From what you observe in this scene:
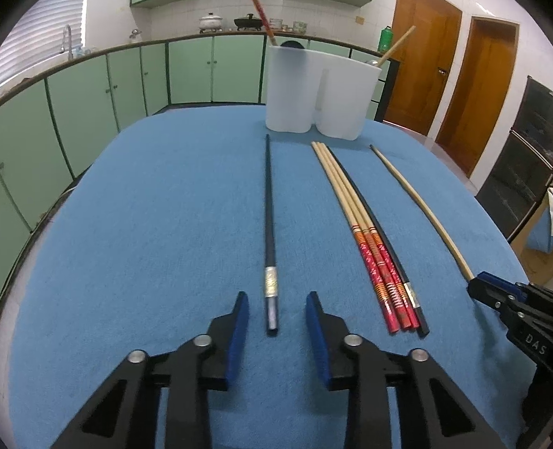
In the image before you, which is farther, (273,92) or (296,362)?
(273,92)

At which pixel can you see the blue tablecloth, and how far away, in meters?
(149,229), 0.153 meters

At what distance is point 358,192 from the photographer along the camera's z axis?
207 millimetres

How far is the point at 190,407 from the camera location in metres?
0.043

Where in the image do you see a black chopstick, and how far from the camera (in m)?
(268,210), 0.175 m

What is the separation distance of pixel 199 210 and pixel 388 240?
0.152m

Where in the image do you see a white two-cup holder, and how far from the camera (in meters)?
(318, 97), 0.266 meters

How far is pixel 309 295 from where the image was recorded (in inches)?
4.58

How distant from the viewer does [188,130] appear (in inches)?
11.13

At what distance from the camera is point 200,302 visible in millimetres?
119

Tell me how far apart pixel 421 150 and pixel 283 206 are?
35.4 centimetres

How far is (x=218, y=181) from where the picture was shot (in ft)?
0.660

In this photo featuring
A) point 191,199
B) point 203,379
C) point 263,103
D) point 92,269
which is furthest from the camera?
point 263,103

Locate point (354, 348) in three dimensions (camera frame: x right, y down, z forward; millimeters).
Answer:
(29, 45, 70)

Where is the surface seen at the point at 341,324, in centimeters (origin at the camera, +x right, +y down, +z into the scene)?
(2.9, 4.3, 8.9)

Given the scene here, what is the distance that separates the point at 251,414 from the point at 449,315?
0.153m

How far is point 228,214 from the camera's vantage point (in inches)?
6.73

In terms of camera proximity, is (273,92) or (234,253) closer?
(234,253)

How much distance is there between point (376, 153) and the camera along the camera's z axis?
0.947 ft

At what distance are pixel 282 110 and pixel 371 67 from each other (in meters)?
0.134
